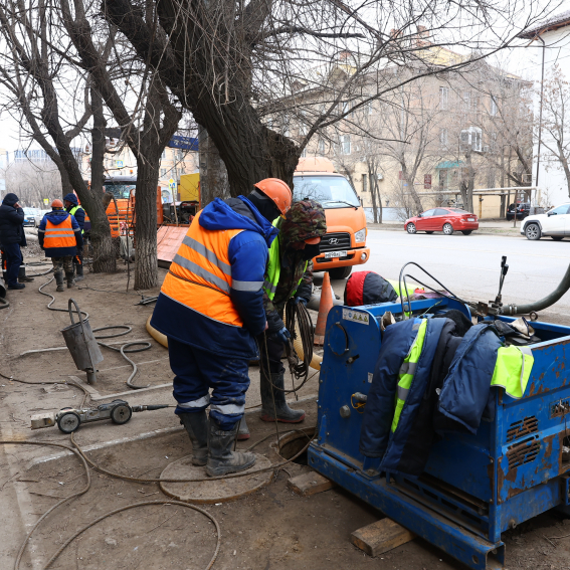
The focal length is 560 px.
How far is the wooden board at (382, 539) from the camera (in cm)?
274.2
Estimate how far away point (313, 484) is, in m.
3.285
